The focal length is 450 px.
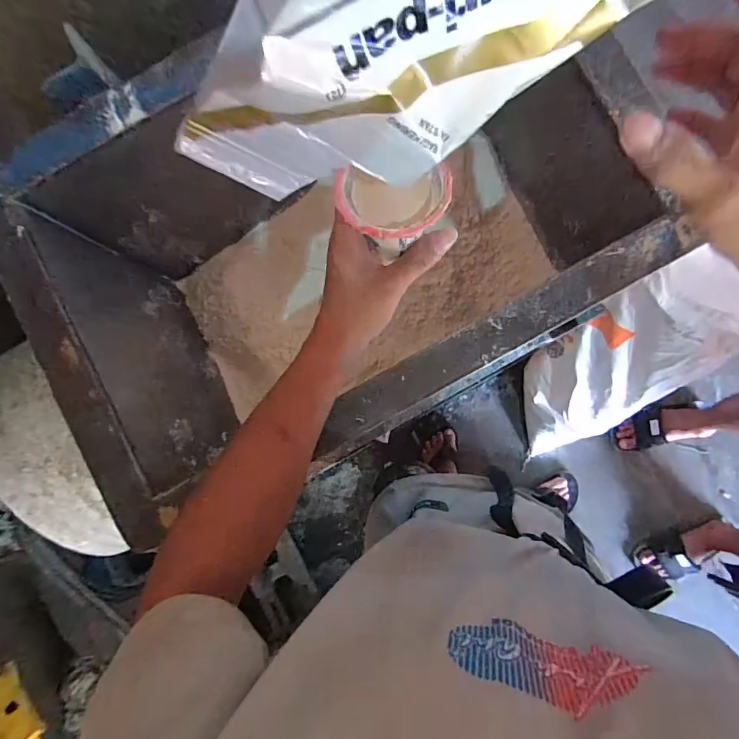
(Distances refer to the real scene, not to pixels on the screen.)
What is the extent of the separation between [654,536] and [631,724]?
1.281 metres

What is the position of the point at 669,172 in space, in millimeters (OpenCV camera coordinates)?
(140, -92, 205)

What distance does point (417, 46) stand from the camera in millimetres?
166

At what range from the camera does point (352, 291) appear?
0.326 m

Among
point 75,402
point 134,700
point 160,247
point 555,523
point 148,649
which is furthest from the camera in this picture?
point 160,247

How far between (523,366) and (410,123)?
44.25 inches

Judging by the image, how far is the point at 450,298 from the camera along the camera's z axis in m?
0.626

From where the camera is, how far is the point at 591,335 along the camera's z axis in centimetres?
88.6

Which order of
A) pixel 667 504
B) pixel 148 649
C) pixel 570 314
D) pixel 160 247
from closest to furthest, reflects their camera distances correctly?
pixel 148 649 < pixel 570 314 < pixel 160 247 < pixel 667 504

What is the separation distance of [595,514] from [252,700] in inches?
51.67

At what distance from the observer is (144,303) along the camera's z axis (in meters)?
0.561

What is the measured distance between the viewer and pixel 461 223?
60.8 cm

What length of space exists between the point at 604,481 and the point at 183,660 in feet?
4.248

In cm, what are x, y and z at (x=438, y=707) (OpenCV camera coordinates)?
(2.9, 13.9, 18.5)

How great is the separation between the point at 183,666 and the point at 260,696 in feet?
0.214

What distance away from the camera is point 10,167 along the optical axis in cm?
43.8

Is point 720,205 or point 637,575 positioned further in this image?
point 637,575

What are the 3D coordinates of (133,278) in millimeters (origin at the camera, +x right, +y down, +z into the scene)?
(-278, -108, 554)

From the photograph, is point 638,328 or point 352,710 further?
point 638,328

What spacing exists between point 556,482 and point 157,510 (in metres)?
1.129

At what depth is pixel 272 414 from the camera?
1.086 feet

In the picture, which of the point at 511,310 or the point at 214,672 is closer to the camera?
the point at 214,672

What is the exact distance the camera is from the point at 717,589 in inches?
43.43
